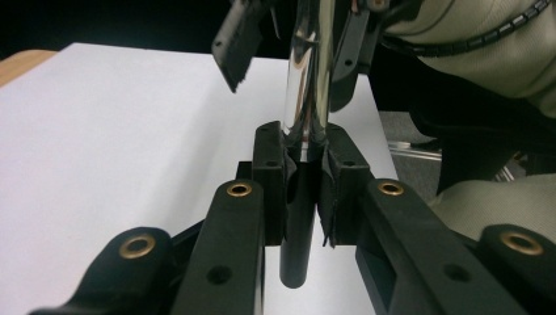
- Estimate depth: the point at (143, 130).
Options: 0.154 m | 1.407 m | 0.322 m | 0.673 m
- 0.322 m
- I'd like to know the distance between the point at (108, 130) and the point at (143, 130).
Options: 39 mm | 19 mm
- 39 mm
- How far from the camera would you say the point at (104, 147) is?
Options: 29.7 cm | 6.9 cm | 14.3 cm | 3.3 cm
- 29.7 cm
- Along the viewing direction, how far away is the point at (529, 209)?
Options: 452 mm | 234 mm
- 234 mm
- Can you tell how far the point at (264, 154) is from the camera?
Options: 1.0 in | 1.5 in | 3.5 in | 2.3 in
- 3.5 in
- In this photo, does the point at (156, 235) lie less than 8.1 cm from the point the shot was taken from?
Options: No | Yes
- Yes
